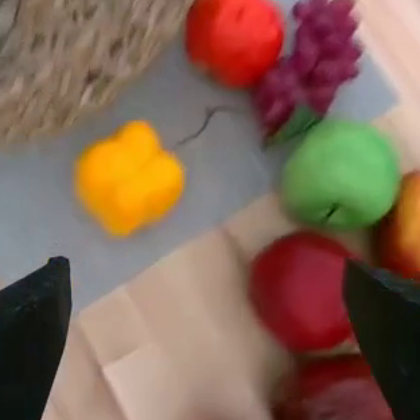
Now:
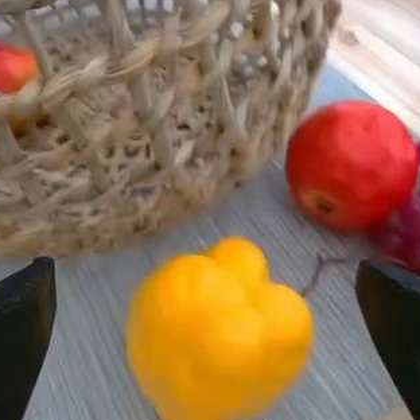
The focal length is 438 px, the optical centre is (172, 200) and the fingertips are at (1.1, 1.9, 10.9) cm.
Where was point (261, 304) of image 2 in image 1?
[149, 169]
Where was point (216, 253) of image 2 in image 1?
[121, 138]
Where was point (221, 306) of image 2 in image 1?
[124, 176]
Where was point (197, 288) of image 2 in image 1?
[108, 166]
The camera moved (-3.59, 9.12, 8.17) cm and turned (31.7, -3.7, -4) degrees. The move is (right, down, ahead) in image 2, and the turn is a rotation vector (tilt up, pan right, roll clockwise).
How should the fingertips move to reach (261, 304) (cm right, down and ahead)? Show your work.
In image 1: (149, 169)
Lens distortion: small
Corrected for the turn = (149, 169) rotated by (-31.7, 3.7, 4) degrees = (170, 428)
Parallax in y = 428 − 304 = 124 px
Pixels from centre = 428 − 200 = 228 px
Depth = (focal length × move down − pixels from centre × move ahead) / parallax = (438 × 9.12 − 228 × 8.17) / 124 = (3994.56 − 1862.76) / 124 = 2131.8 / 124 = 17.2 cm
Right of the camera = (x − centre x) × depth / focal length = (261 − 172) × 17.2 / 438 = 3.5 cm
Down from the camera = (y − centre y) × depth / focal length = (304 − 200) × 17.2 / 438 = 4.1 cm
Offset = (right, down, depth) − fingertips = (3.5, 4.1, 17.2) − (1.1, 1.9, 10.9) = (2.4, 2.2, 6.3) cm
Is that point where the fingertips would close? no
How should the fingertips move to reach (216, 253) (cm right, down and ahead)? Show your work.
In image 1: (121, 138)
Lens distortion: small
Corrected for the turn = (121, 138) rotated by (-31.7, 3.7, 4) degrees = (143, 388)
Parallax in y = 388 − 253 = 135 px
Pixels from centre = 388 − 200 = 188 px
Depth = (focal length × move down − pixels from centre × move ahead) / parallax = (438 × 9.12 − 188 × 8.17) / 135 = (3994.56 − 1535.96) / 135 = 2458.6 / 135 = 18.2 cm
Right of the camera = (x − centre x) × depth / focal length = (216 − 172) × 18.2 / 438 = 1.8 cm
Down from the camera = (y − centre y) × depth / focal length = (253 − 200) × 18.2 / 438 = 2.2 cm
Offset = (right, down, depth) − fingertips = (1.8, 2.2, 18.2) − (1.1, 1.9, 10.9) = (0.7, 0.3, 7.3) cm
Is that point where the fingertips would close? no
